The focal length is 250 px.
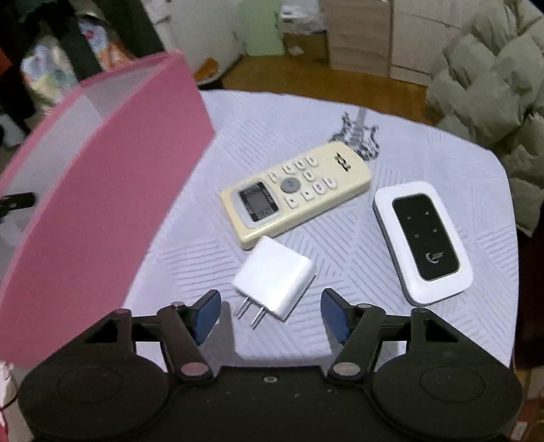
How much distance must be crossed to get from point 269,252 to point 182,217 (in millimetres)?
98

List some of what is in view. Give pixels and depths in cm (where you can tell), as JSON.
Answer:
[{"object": "white plug charger", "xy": [277, 286], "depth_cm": 15.4}, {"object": "pink box", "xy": [111, 212], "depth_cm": 16.0}, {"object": "green padded jacket", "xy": [498, 84]}, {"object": "white patterned cloth", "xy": [429, 156], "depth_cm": 21.5}, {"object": "cream remote", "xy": [297, 191], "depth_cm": 19.8}, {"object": "white pocket router", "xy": [423, 243], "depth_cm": 16.1}]

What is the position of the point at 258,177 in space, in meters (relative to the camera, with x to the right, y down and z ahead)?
(-0.011, -0.036, 0.211)

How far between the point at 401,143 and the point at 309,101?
0.399ft

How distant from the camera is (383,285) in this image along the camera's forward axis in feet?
0.532

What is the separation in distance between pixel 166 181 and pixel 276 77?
5.866 feet

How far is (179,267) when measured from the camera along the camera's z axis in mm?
194

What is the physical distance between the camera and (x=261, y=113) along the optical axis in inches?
11.10

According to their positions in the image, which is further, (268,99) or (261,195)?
(268,99)

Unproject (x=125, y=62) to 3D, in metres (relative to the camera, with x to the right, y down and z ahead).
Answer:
(-0.592, -0.662, 0.778)

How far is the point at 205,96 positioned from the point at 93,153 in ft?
0.770

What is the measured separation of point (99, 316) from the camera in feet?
0.512

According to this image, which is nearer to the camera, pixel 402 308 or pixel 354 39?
pixel 402 308

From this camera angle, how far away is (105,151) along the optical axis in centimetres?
14.4

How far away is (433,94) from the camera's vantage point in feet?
2.209

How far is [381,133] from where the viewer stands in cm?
24.0

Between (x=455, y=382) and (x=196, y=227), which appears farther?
(x=196, y=227)

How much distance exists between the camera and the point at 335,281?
6.70 inches
